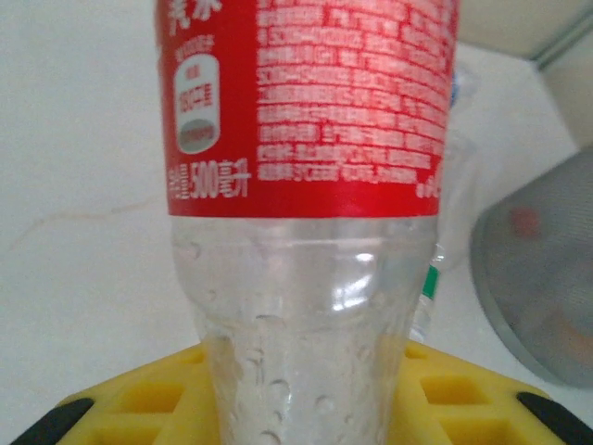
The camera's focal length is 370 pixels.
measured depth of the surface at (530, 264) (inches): 12.7
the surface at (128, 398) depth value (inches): 2.6
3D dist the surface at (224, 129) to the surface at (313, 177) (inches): 0.6
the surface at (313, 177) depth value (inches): 2.2
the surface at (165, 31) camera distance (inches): 2.5
